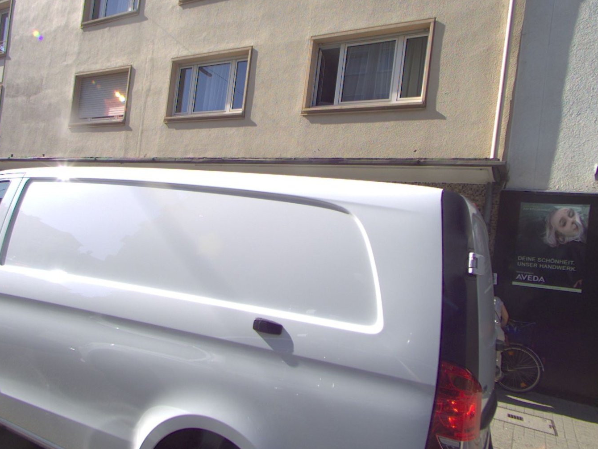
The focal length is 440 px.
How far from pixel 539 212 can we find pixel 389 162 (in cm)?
231

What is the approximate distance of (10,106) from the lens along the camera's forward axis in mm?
13578

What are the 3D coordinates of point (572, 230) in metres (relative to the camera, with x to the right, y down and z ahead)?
(3.84, 0.09, 6.58)

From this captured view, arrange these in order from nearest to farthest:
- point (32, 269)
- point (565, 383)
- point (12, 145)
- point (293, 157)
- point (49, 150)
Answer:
point (32, 269), point (565, 383), point (293, 157), point (49, 150), point (12, 145)

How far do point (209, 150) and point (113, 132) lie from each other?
10.9 ft

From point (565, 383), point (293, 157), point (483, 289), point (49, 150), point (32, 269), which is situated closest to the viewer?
point (483, 289)

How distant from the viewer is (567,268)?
21.6 feet

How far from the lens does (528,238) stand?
6.85 meters

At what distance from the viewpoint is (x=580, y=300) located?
6463 millimetres

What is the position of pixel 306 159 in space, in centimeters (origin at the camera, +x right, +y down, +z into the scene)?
(13, -121, 865)

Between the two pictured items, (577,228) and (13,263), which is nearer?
(13,263)

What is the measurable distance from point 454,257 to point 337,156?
6945mm

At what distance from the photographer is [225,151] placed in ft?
31.4

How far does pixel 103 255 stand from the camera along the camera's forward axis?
2.24 meters

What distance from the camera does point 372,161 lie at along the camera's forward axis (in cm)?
689

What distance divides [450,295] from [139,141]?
1049 centimetres

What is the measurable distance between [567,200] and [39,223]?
678cm

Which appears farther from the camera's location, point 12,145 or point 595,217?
point 12,145

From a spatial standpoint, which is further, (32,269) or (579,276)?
(579,276)

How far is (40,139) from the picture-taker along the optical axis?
41.6 feet

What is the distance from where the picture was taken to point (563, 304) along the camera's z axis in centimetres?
651

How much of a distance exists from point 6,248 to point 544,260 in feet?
22.3

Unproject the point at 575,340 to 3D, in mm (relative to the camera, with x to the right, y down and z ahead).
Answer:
(3825, 1565, 6412)
